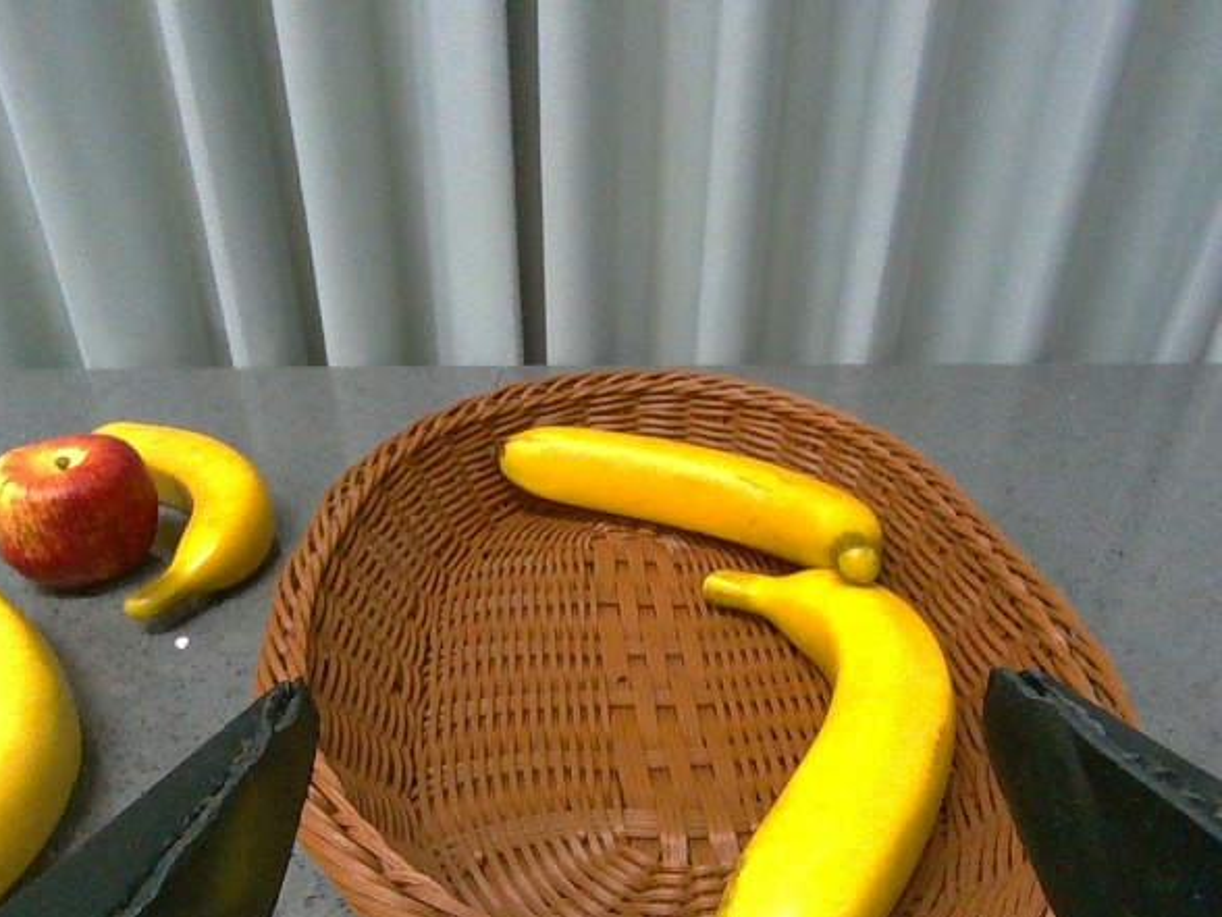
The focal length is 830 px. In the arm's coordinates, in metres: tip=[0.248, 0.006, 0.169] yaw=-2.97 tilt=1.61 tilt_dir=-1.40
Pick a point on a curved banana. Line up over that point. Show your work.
Curved banana: at (848, 772)
Spot straight below the gripper: below the image
Gap right in the image ~ 0.069 m
Gap up in the image ~ 0.089 m
Image right, in the arm's axes = (cos(yaw), sin(yaw)) = (cos(-2.97), sin(-2.97)) = (-0.985, -0.171)
Image up, in the arm's axes = (-sin(yaw), cos(yaw)) = (0.171, -0.985)
Move = gap right * image right + gap up * image up = 0.069 * (-0.985, -0.171) + 0.089 * (0.171, -0.985) = (-0.053, -0.099) m
Goal = tip + move = (0.248, 0.006) + (-0.053, -0.099) = (0.195, -0.093) m
Length of the move = sqrt((-0.053)**2 + (-0.099)**2) = 0.112 m
Lined up before moving (within 0.02 m)? 0.112 >= 0.02, so no
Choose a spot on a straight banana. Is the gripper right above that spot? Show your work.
Straight banana: at (693, 493)
Spot straight below the gripper: below the image
Gap right in the image ~ 0.050 m
Gap up in the image ~ 0.260 m
Image right, in the arm's axes = (cos(yaw), sin(yaw)) = (cos(-2.97), sin(-2.97)) = (-0.985, -0.171)
Image up, in the arm's axes = (-sin(yaw), cos(yaw)) = (0.171, -0.985)
Move = gap right * image right + gap up * image up = 0.050 * (-0.985, -0.171) + 0.260 * (0.171, -0.985) = (-0.005, -0.265) m
Goal = tip + move = (0.248, 0.006) + (-0.005, -0.265) = (0.243, -0.259) m
Length of the move = sqrt((-0.005)**2 + (-0.265)**2) = 0.265 m
Lined up (within 0.02 m)? 0.265 >= 0.02, so no
